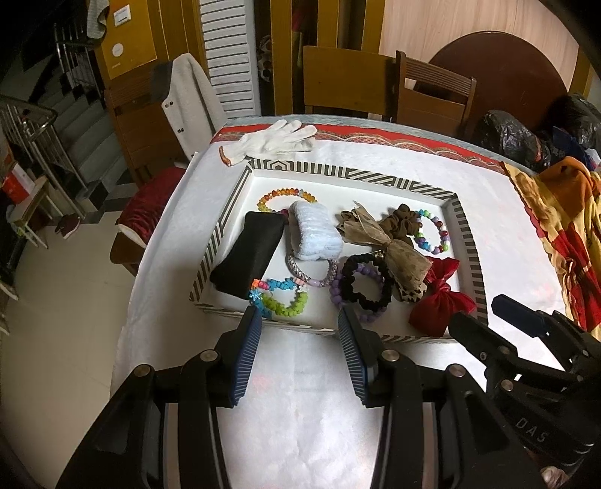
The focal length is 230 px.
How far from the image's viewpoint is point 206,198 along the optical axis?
33.3cm

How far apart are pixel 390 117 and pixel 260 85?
2.067ft

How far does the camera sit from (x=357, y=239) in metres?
0.281

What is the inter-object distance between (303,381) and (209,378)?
0.532 ft

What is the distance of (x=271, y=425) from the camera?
17.7 centimetres

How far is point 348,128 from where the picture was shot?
453 millimetres

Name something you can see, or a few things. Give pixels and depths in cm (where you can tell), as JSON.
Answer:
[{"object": "white glove", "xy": [276, 143], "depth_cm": 39.5}, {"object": "brown bow", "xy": [391, 241], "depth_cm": 25.7}, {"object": "white fluffy band", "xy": [316, 231]}, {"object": "striped-rim white tray", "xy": [340, 171], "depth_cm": 31.9}, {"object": "black scrunchie", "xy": [366, 280], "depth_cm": 25.9}, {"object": "black pouch", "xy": [250, 256], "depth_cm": 24.2}]

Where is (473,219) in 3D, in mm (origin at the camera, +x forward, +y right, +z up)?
(324, 305, 60)

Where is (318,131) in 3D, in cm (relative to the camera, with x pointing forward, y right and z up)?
(44.0, 3.6, 25.6)

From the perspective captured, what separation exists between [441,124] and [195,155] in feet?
3.052

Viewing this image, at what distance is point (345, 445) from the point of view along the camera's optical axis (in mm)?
165

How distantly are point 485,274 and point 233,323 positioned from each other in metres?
0.354

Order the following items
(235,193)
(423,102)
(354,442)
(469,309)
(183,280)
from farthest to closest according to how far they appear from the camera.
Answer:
(423,102)
(235,193)
(183,280)
(469,309)
(354,442)

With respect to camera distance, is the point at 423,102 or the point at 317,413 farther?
the point at 423,102

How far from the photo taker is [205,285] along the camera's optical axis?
0.779 ft

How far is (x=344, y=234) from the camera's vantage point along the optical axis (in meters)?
0.292

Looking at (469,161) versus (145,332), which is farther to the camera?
(469,161)

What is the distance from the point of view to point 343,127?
0.454 meters
